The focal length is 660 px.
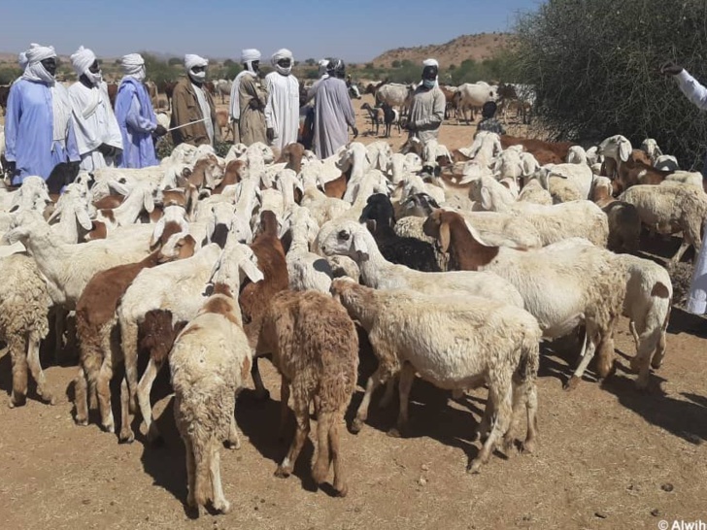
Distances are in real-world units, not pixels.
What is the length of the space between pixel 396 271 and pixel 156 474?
242 centimetres

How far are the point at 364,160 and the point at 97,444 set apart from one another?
5.98 meters

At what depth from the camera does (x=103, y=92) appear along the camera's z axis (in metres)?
10.0

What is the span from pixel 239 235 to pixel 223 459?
8.48ft

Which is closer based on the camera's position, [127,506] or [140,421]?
[127,506]

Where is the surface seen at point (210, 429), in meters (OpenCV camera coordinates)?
(-0.85, 0.98, 3.92)

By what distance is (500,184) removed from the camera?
8504 millimetres

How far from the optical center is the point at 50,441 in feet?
16.2

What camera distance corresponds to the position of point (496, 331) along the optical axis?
14.4 ft

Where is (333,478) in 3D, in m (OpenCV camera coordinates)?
(-0.13, 1.41, 4.36)

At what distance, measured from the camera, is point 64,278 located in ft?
18.7

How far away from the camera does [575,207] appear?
7572mm

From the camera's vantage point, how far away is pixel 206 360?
3.99m

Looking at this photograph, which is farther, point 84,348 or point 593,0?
point 593,0

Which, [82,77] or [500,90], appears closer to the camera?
[82,77]

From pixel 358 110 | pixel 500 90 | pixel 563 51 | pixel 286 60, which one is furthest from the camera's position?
pixel 358 110

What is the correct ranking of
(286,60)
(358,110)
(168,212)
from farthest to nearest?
(358,110), (286,60), (168,212)

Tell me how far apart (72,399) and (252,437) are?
5.51ft

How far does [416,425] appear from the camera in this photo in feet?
17.0

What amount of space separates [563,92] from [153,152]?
9.13 meters

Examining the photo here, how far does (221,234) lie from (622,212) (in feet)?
16.2

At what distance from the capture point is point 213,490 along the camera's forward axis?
13.4 ft

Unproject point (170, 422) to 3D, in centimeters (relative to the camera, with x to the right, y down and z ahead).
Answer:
(-144, 124, 517)
